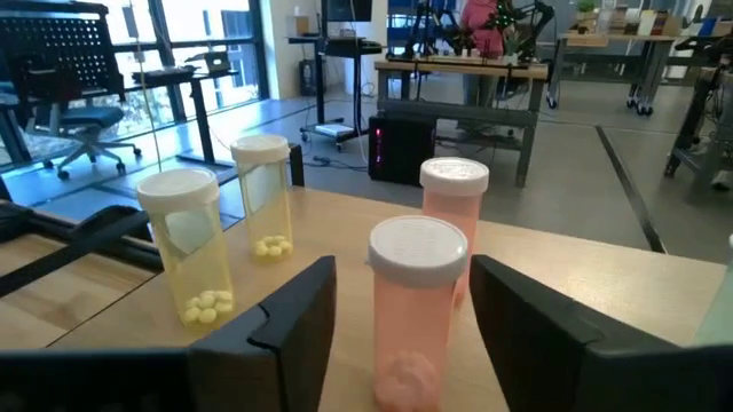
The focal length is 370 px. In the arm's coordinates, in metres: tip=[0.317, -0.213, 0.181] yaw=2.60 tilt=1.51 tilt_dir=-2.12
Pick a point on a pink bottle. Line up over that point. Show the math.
Pink bottle: pixel (417, 309)
Where the gripper would land: (410, 268)
Gap right in the picture ≈ 0.001 m
Gap up in the picture ≈ -0.015 m
Picture right, in the arm's axes = (cos(yaw), sin(yaw)) = (cos(2.60), sin(2.60)) = (-0.857, 0.516)
Picture up, in the arm's axes = (-sin(yaw), cos(yaw)) = (-0.516, -0.857)
Move = gap right × picture right + gap up × picture up = 0.001 × (-0.857, 0.516) + (-0.015) × (-0.516, -0.857) = (0.007, 0.013) m
Goal = tip + move = (0.317, -0.213) + (0.007, 0.013) = (0.324, -0.200) m
Distance to move = √(0.007² + 0.013²) = 0.015 m
Lined up to begin with (within 0.02 m)? 0.015 < 0.02, so yes
